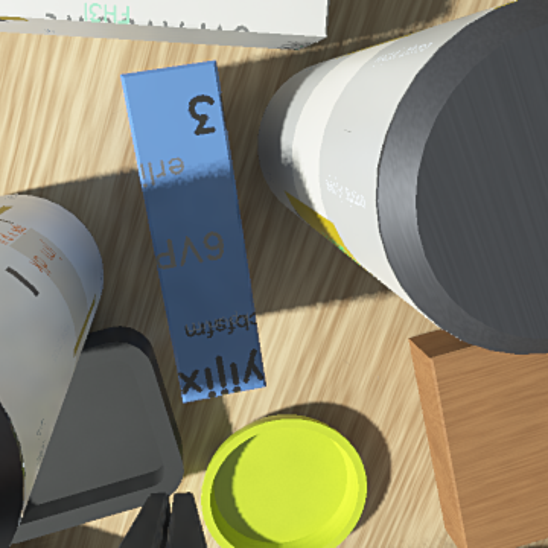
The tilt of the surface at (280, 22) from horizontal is 1 deg.
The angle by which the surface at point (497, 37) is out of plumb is 46 deg.
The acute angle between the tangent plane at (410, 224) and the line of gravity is 47 deg.
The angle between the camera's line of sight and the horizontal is 73 deg.
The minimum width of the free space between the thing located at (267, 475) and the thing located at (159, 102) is 3.7 centimeters.
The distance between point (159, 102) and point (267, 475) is 15.3 centimeters.
